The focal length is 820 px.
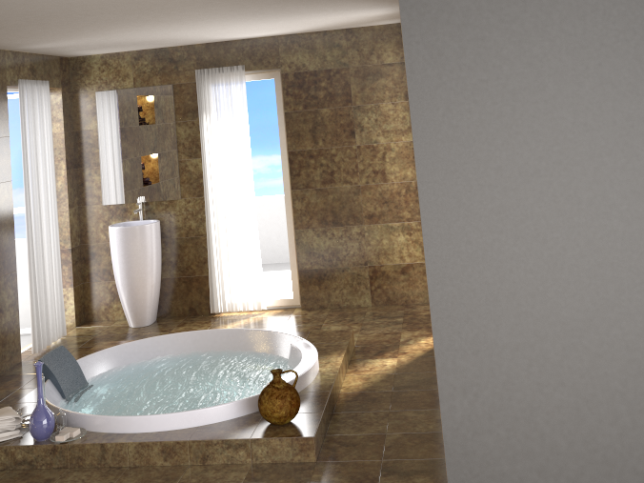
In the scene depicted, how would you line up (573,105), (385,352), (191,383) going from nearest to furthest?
(573,105)
(191,383)
(385,352)

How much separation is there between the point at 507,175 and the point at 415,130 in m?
0.43

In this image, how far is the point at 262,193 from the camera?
23.2 metres

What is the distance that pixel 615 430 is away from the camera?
147 inches

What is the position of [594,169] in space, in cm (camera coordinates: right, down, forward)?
(116, -31, 356)

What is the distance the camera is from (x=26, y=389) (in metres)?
6.23

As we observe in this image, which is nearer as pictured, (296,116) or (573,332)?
(573,332)

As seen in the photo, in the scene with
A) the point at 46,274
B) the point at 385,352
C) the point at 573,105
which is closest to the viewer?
the point at 573,105

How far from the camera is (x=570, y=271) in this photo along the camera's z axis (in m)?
3.65

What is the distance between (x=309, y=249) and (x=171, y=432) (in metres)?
3.14

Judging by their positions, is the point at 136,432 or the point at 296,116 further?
the point at 296,116

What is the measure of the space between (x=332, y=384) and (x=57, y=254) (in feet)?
10.6

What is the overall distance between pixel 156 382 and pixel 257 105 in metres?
17.7

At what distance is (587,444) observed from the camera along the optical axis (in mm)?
3759

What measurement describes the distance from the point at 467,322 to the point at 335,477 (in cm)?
115

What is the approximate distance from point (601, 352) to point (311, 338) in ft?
9.78

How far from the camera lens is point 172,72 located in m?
7.63

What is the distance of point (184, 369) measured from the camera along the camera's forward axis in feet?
19.9

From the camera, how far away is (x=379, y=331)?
691cm

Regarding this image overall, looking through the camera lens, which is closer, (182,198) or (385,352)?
(385,352)

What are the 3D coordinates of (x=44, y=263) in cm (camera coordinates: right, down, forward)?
(-235, 18, 718)

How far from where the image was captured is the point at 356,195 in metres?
7.58

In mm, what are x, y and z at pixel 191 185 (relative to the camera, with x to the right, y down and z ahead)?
(-1221, -514, 7775)
